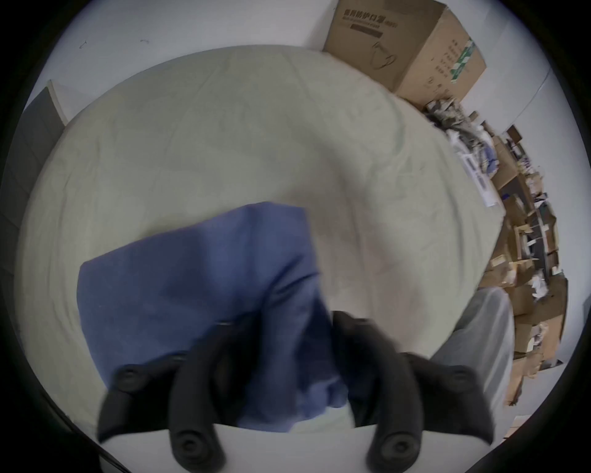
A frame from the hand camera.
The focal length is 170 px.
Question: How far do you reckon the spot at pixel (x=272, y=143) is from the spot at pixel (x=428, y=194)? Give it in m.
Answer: 0.258

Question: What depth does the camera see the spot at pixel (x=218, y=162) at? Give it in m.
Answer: 0.173

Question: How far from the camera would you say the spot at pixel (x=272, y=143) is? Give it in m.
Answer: 0.198

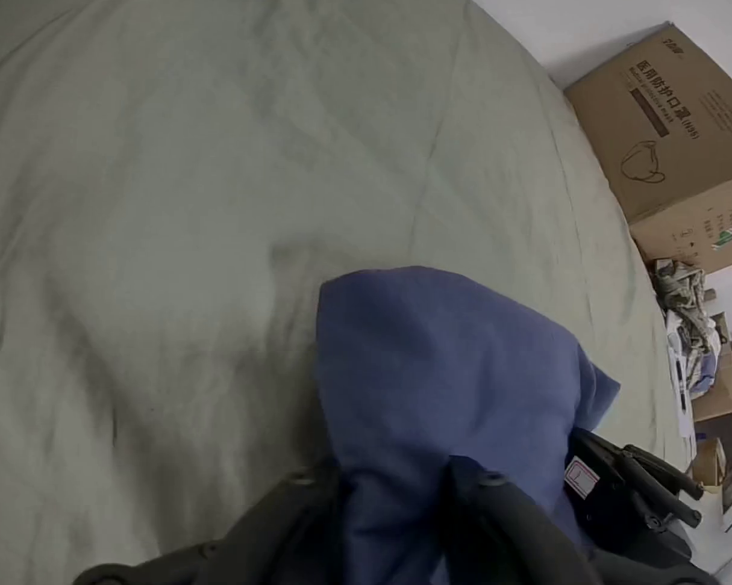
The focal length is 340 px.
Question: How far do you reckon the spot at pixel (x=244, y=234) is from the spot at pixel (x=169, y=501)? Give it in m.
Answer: 0.096

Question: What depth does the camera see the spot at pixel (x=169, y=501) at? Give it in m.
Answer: 0.080

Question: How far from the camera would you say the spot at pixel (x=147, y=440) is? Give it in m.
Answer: 0.084

